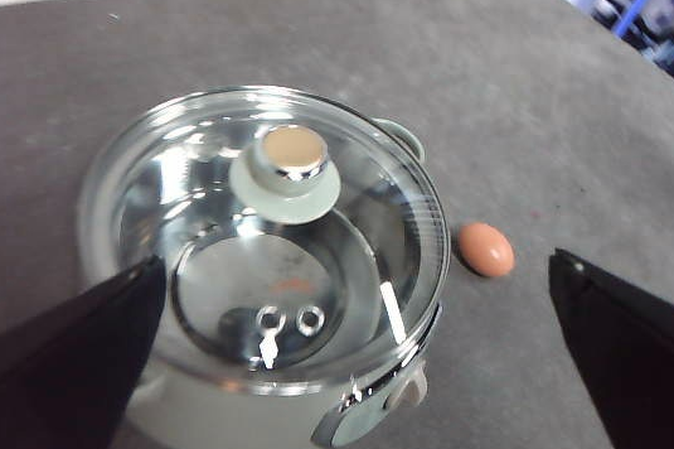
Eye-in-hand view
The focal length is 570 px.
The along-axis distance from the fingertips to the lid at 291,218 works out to 7.6in.
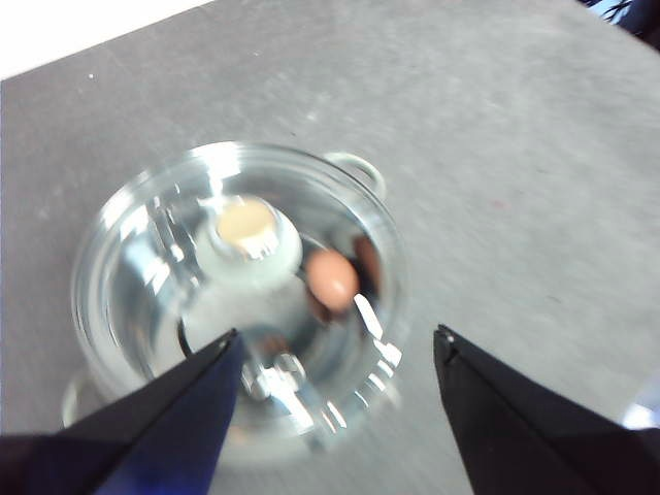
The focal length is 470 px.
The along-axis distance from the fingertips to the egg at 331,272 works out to 10.6in.
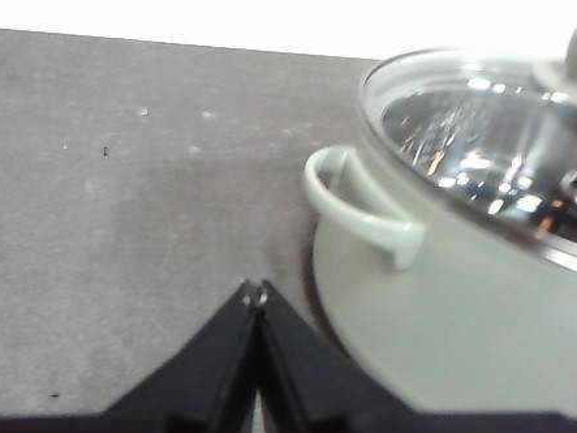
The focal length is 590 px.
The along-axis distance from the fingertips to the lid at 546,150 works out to 11.1in.
